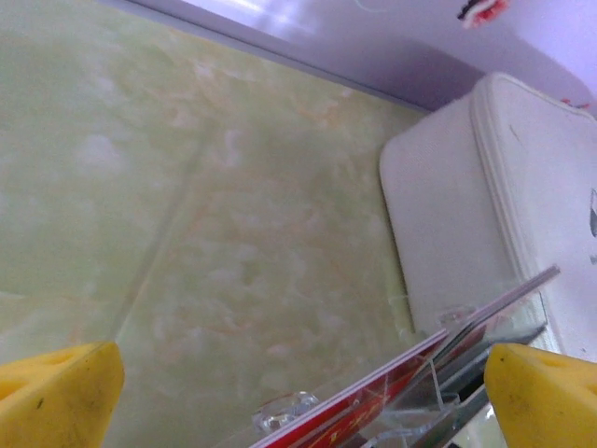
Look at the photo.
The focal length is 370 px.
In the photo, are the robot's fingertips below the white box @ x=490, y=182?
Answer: yes
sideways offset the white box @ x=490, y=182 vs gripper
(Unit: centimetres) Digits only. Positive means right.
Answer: +11.1
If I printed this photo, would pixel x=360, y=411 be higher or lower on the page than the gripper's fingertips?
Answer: lower
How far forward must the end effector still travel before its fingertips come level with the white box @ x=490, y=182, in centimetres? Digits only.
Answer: 13.6
